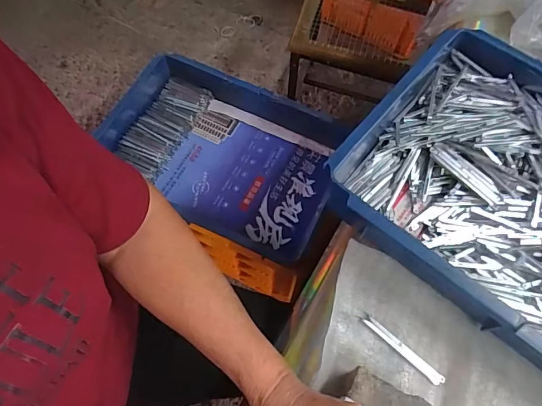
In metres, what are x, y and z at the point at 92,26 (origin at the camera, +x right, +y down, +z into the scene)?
(-0.497, -0.494, 1.160)

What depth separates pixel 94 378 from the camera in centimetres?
31.0

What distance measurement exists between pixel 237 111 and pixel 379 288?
50.8 centimetres

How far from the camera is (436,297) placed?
42.4 cm

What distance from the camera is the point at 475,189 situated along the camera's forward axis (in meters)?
0.44

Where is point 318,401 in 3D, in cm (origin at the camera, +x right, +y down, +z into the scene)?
(3.6, 14.9, 30.9)

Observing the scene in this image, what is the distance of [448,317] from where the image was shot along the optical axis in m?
0.41

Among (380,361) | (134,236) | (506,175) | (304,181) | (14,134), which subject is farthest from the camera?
(304,181)

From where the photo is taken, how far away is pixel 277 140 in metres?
0.80

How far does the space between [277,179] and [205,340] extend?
46.4 cm

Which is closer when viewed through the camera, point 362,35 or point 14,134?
point 14,134

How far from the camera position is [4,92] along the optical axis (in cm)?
21.8

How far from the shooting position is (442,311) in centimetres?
41.8

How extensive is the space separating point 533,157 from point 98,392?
18.83 inches

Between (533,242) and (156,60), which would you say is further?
(156,60)

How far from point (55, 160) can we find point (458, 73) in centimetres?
44.2

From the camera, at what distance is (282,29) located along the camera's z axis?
3.960 feet

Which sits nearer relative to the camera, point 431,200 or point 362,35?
point 431,200

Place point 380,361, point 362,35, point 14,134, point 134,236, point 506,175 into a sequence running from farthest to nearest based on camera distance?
point 362,35 → point 506,175 → point 380,361 → point 134,236 → point 14,134

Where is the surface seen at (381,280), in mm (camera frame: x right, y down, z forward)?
(116, 81, 432)

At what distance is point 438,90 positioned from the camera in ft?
1.56

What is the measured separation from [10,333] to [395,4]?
3.149ft

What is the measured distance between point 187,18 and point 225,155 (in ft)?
2.04
